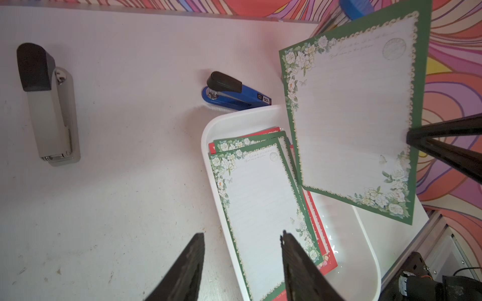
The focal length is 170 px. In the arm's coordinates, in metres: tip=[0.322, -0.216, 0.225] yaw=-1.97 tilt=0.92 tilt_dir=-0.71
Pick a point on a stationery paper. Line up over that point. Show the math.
Stationery paper: pixel (354, 72)
Spot straight below the gripper: (194, 229)
Gap right in the image ≈ 0.158 m
Gap up in the image ≈ 0.178 m
Image right, in the arm's axes = (cos(yaw), sin(yaw)) = (cos(-1.97), sin(-1.97)) = (-0.389, -0.921)
Image up, in the arm's axes = (-sin(yaw), cos(yaw)) = (0.921, -0.389)
Move = gap right × image right + gap up × image up = 0.158 × (-0.389, -0.921) + 0.178 × (0.921, -0.389) = (0.102, -0.215) m
New position = tip + move = (0.322, -0.216) + (0.102, -0.215) = (0.424, -0.431) m
Length of the move = √(0.102² + (-0.215)²) = 0.238 m
Lined up to begin with (within 0.02 m)? 0.238 ≥ 0.02, so no
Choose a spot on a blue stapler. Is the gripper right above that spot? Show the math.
Blue stapler: pixel (226, 93)
Spot straight below the gripper: (194, 229)
Gap right in the image ≈ 0.034 m
Gap up in the image ≈ 0.234 m
Image right, in the arm's axes = (cos(yaw), sin(yaw)) = (cos(-1.97), sin(-1.97)) = (-0.389, -0.921)
Image up, in the arm's axes = (-sin(yaw), cos(yaw)) = (0.921, -0.389)
Move = gap right × image right + gap up × image up = 0.034 × (-0.389, -0.921) + 0.234 × (0.921, -0.389) = (0.202, -0.122) m
New position = tip + move = (0.322, -0.216) + (0.202, -0.122) = (0.524, -0.338) m
Length of the move = √(0.202² + (-0.122)²) = 0.236 m
Lined up (within 0.02 m)? 0.236 ≥ 0.02, so no
